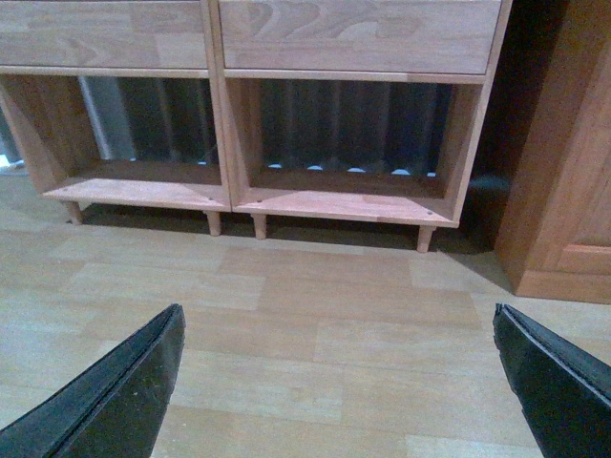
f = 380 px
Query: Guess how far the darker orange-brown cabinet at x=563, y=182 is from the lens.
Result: Seen from the camera, the darker orange-brown cabinet at x=563, y=182 lies at a depth of 30 inches.
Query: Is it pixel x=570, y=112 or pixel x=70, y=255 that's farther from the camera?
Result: For pixel x=570, y=112 versus pixel x=70, y=255, the deeper object is pixel x=70, y=255.
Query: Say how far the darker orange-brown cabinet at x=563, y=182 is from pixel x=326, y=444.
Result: The actual distance between the darker orange-brown cabinet at x=563, y=182 and pixel x=326, y=444 is close to 27 inches.
